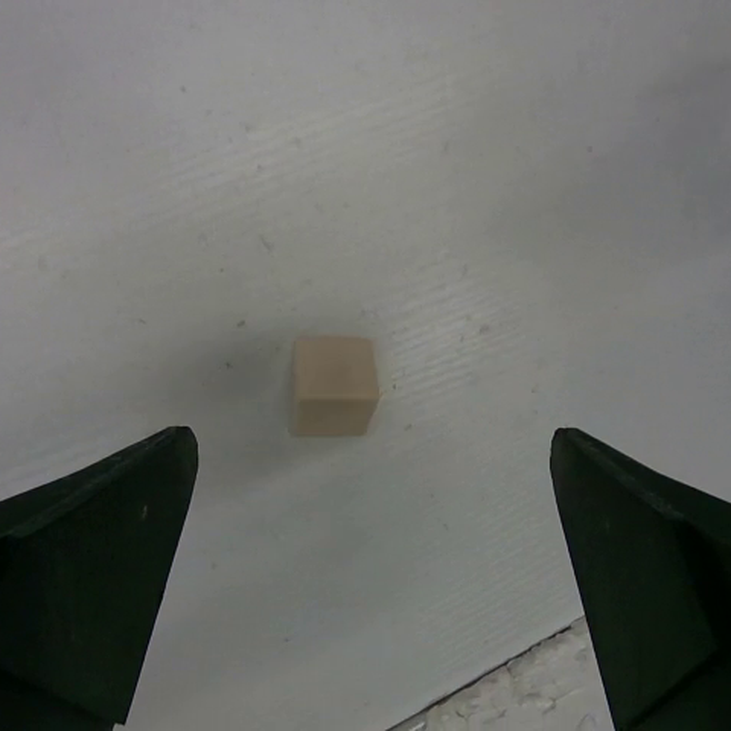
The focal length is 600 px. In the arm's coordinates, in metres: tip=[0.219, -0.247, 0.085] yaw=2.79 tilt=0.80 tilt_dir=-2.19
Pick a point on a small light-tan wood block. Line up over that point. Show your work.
Small light-tan wood block: at (335, 373)
Where the gripper would land: (322, 420)
Offset right in the image ≈ 0.004 m
Offset up in the image ≈ 0.018 m
Image right, in the arm's axes = (cos(yaw), sin(yaw)) = (cos(2.79), sin(2.79)) = (-0.939, 0.344)
Image up, in the arm's axes = (-sin(yaw), cos(yaw)) = (-0.344, -0.939)
Move = offset right * image right + offset up * image up = 0.004 * (-0.939, 0.344) + 0.018 * (-0.344, -0.939) = (-0.010, -0.016) m
Target = tip + move = (0.219, -0.247) + (-0.010, -0.016) = (0.209, -0.263) m
Distance to move = sqrt((-0.010)^2 + (-0.016)^2) = 0.019 m
Lined up already (within 0.02 m)? 0.019 < 0.02, so yes
